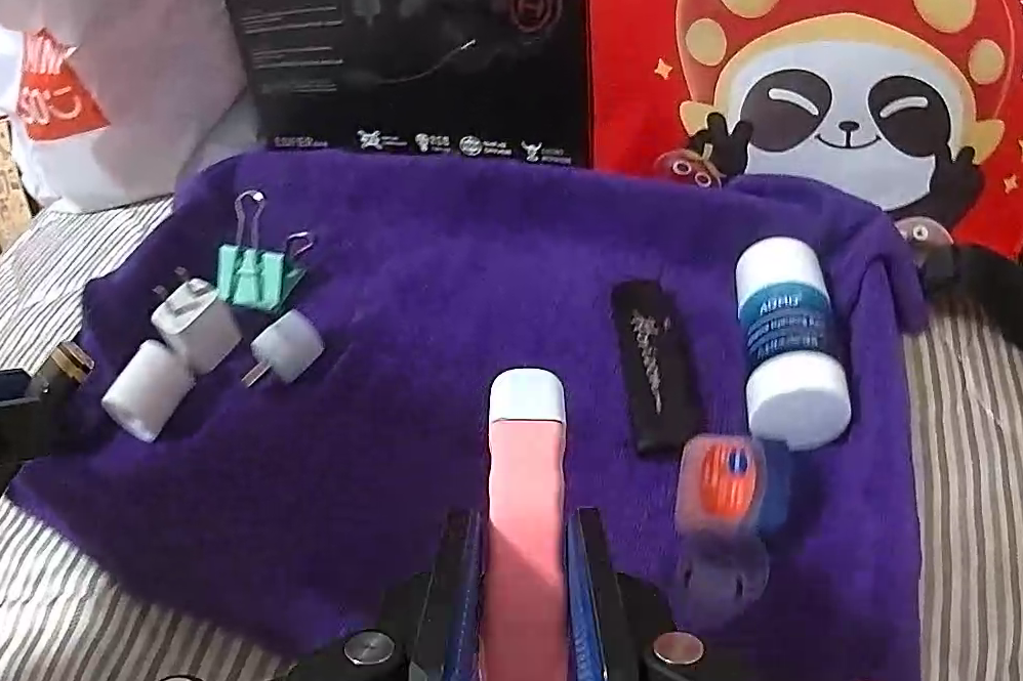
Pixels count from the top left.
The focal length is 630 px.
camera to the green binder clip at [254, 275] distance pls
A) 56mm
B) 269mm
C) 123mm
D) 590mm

B) 269mm

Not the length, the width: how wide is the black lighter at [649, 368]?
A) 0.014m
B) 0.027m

B) 0.027m

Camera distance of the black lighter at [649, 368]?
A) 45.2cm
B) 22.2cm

B) 22.2cm

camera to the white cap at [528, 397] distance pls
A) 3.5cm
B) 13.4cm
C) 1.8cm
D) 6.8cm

B) 13.4cm

